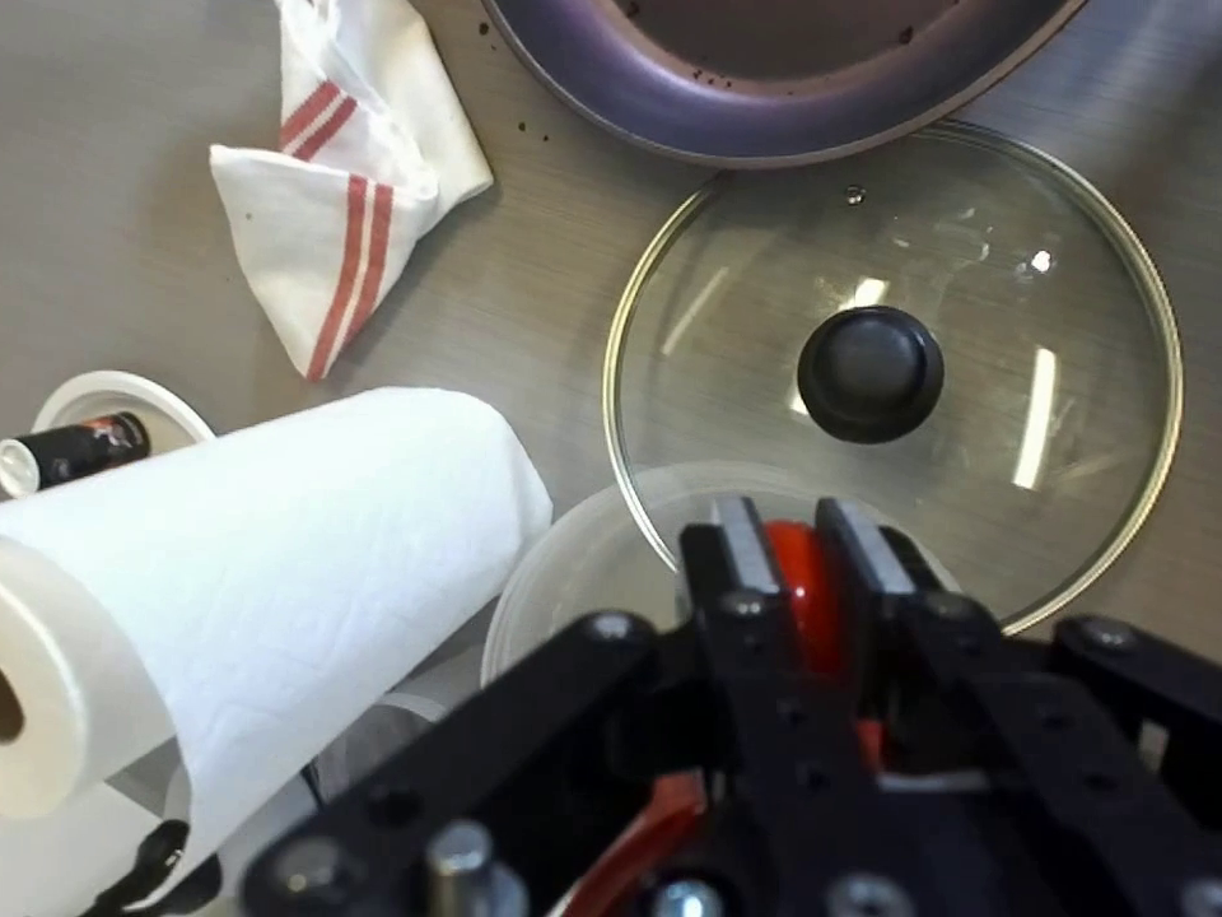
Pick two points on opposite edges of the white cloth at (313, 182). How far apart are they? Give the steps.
Real size ≈ 14.3 cm
Edge pixels: (230, 220), (463, 115)
Apparent size = √((463 − 230)² + (220 − 115)²) = 256 px
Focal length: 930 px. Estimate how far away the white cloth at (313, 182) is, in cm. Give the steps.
Distance = focal length × real size ÷ apparent size = 930 × 14.3 ÷ 256 = 51.9 cm
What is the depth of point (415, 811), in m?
0.088
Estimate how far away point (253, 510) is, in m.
0.373
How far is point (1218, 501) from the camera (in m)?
0.421
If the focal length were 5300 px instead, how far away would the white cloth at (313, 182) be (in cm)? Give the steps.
Distance = focal length × real size ÷ apparent size = 5300 × 14.3 ÷ 256 = 296.1 cm
